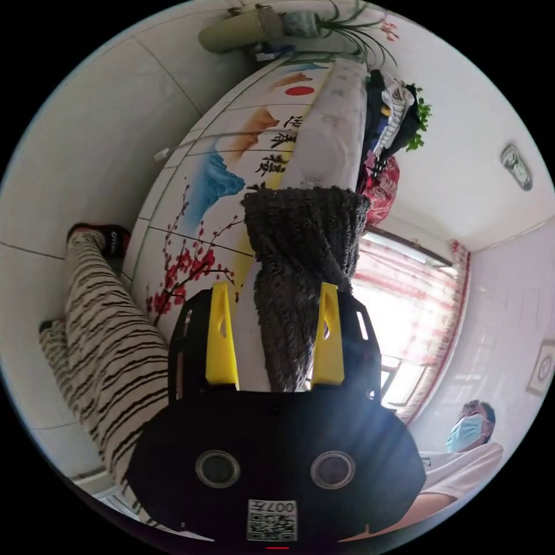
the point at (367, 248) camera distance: 7 ft
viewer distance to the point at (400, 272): 7 ft
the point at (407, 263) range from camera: 7 ft
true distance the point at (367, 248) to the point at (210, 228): 8 ft
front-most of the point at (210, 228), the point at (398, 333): The point at (210, 228)
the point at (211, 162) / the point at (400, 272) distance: 9 ft
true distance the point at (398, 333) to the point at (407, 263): 4 ft
